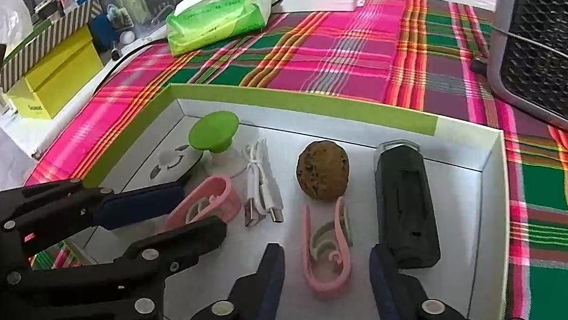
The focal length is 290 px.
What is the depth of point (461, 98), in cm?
21.1
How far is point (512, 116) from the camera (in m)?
0.191
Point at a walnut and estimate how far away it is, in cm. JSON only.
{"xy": [322, 164], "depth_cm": 14.4}
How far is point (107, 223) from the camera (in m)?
0.121
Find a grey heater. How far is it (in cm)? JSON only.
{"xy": [555, 50], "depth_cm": 13.8}
